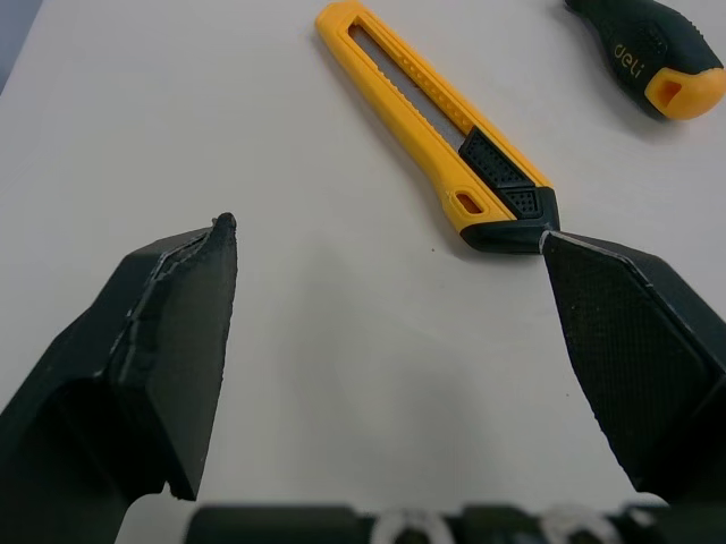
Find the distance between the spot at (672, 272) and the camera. 0.067 m
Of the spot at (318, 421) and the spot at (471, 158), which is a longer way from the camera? the spot at (471, 158)
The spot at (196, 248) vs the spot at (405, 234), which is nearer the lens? the spot at (196, 248)
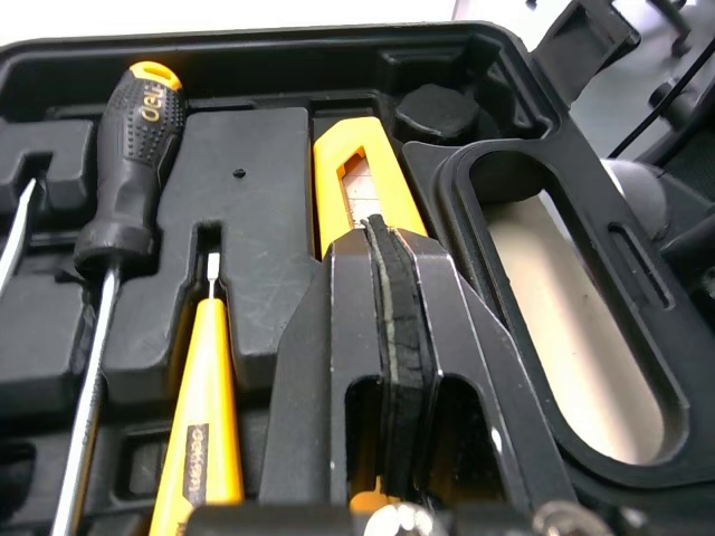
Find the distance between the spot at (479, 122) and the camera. 0.197 m
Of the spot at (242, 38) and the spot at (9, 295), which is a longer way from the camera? the spot at (242, 38)
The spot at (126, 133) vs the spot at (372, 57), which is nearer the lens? the spot at (126, 133)
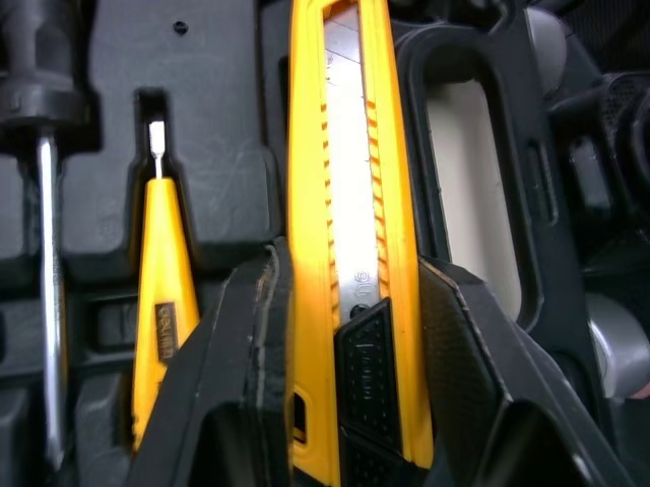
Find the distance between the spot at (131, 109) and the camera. 0.113 m
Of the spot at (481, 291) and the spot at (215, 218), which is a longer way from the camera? the spot at (215, 218)
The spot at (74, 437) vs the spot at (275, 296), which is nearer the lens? the spot at (275, 296)
